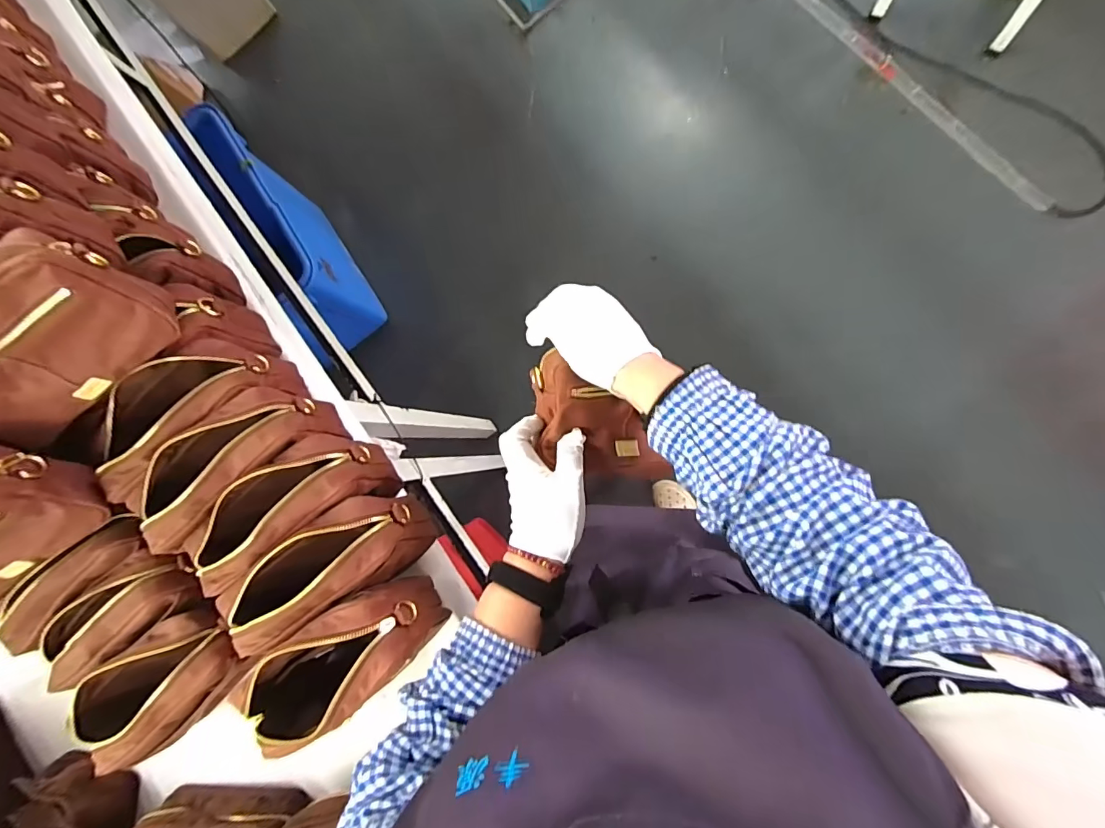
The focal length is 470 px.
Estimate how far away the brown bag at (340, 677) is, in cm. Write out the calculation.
Opposite edges: (253, 726), (436, 589)
True size ≈ 22.1 cm
Size in the image = √((436 − 253)² + (726 − 589)²) = 229 px
Distance = focal length × true size / size in the image = 470 × 22.1 / 229 = 45.4 cm
